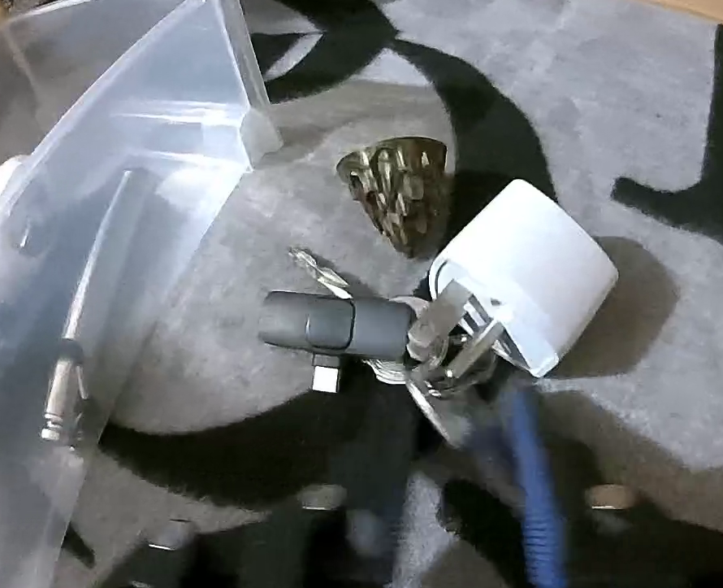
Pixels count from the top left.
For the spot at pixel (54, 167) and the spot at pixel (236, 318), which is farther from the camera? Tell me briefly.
The spot at pixel (236, 318).
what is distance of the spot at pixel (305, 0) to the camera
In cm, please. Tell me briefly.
The camera is 24.2 cm from the spot at pixel (305, 0).
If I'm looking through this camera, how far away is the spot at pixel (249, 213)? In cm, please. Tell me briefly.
Maybe 17.4 cm.
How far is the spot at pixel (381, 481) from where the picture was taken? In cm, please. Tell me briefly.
8.3 cm from the camera.
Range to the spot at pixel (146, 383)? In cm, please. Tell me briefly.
Maybe 14.8 cm.
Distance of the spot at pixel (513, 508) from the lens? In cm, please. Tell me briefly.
It's roughly 10.9 cm from the lens.
